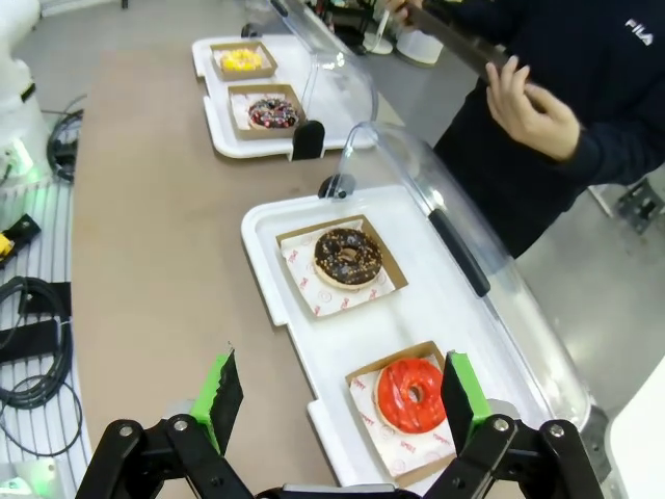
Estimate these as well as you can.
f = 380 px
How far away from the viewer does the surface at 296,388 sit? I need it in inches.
16.7 inches
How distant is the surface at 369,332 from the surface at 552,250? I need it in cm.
203.4 centimetres
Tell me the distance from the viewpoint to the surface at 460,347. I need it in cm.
49.5 centimetres
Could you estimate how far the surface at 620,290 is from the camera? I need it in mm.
2016 millimetres
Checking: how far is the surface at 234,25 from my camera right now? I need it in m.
2.618 metres
